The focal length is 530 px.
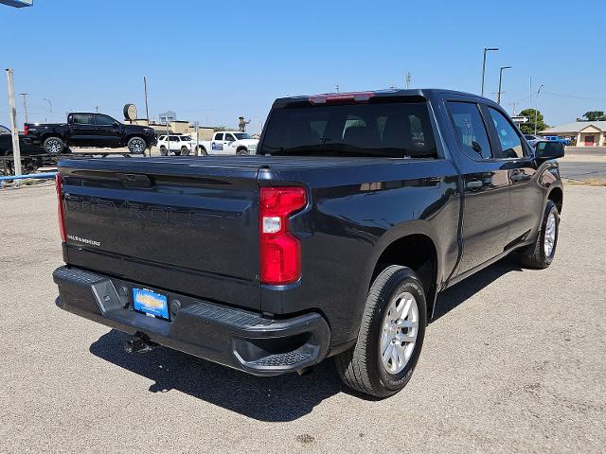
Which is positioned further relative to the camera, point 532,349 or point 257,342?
point 532,349

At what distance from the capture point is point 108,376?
12.0 feet

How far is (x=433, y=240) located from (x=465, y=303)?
189cm

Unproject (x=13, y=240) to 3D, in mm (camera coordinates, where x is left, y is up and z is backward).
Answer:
(4629, -220, -8430)

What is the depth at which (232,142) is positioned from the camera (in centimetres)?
3241

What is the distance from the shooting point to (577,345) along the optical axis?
4094 millimetres

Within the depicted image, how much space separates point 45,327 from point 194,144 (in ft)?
113

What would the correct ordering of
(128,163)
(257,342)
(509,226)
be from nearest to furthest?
(257,342)
(128,163)
(509,226)

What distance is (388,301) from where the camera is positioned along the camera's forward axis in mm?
3084

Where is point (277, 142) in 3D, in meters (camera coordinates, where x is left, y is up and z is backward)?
(0.23, 0.78, -4.87)

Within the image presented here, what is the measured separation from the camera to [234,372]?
3.72m

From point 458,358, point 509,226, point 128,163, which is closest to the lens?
point 128,163

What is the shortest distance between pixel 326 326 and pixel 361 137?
203 cm

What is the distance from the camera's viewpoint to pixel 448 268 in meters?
3.86

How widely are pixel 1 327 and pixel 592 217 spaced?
1039cm

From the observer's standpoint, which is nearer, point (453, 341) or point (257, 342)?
point (257, 342)

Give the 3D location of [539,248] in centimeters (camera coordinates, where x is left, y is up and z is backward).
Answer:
(-276, -25, -616)

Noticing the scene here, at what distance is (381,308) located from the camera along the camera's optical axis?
3033 millimetres

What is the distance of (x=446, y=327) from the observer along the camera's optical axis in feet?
14.8

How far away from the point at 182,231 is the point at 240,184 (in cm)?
47

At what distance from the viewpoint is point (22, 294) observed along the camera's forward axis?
5.52 metres

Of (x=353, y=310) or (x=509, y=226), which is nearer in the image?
(x=353, y=310)

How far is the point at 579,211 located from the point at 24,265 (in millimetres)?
10677
